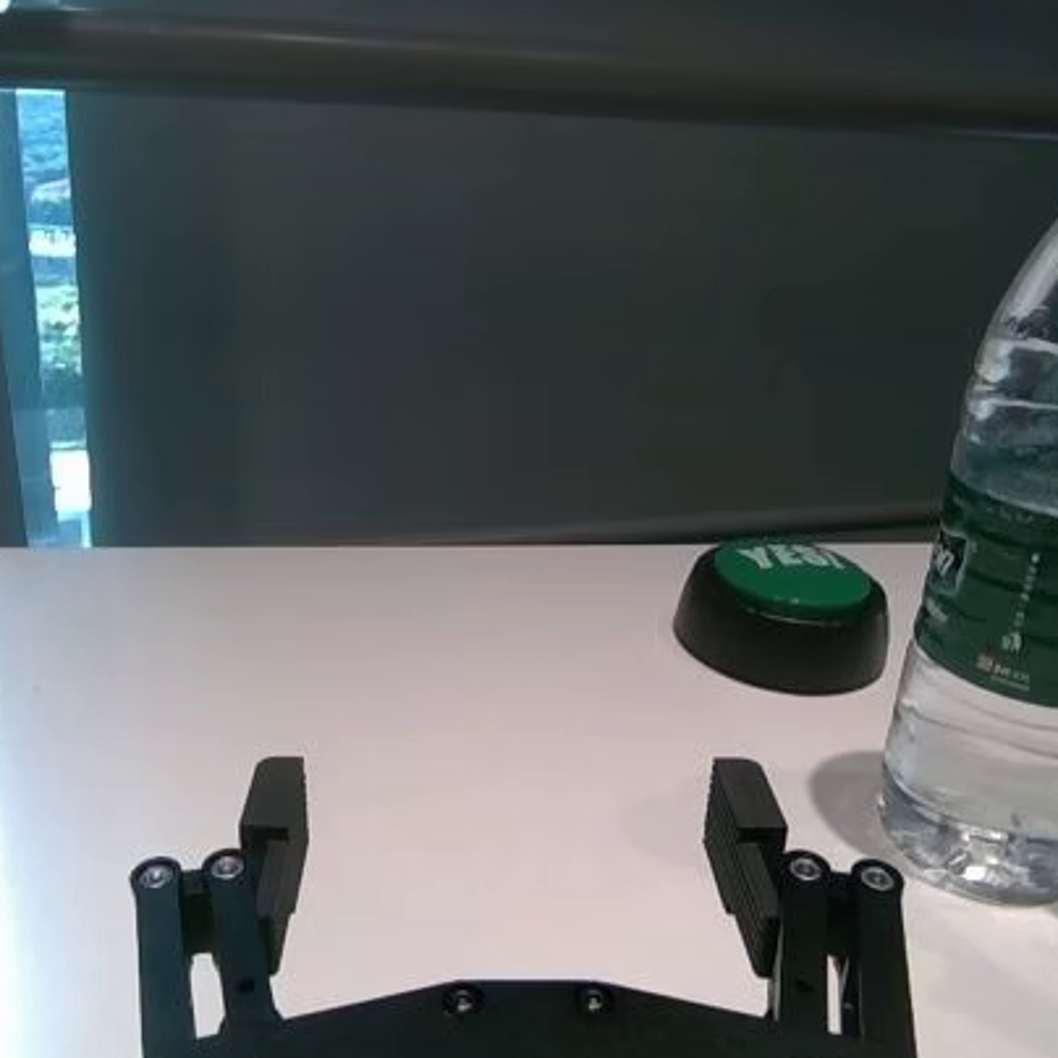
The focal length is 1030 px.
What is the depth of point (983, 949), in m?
0.28
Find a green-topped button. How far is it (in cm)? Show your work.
Pixel: (786, 616)
Edge pixels: (683, 595), (886, 635)
Span in pixels = sqrt((886 - 683)**2 + (635 - 595)**2) = 207 px
True span ~ 8.1 cm
Depth = focal length * true span / span in pixels = 1030 * 8.1 / 207 = 40.3 cm
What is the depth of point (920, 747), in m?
0.30
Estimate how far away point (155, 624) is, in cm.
42.9
